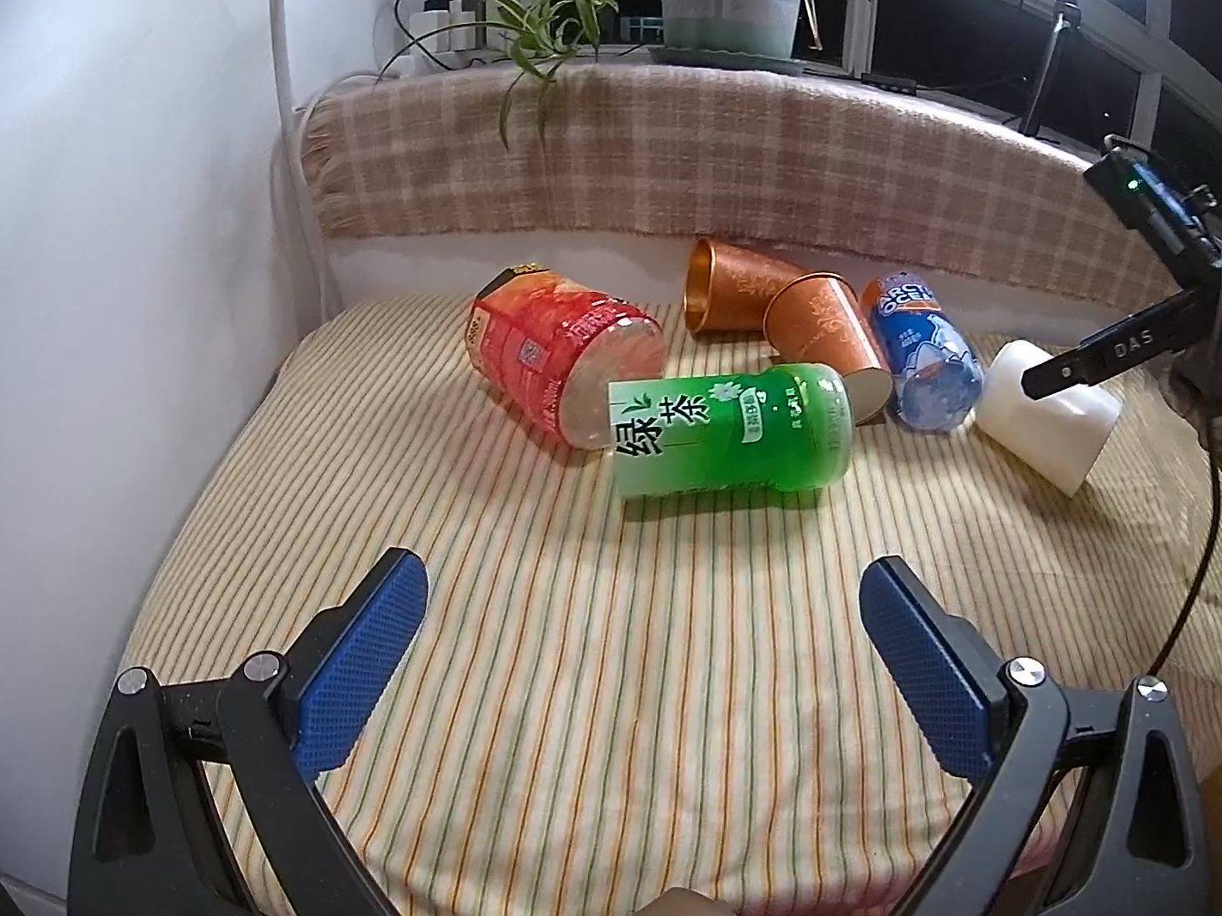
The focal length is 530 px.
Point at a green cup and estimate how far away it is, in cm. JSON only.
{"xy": [776, 428], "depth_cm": 24.1}
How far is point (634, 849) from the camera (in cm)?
13.9
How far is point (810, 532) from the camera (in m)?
0.258
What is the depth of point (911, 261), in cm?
39.2
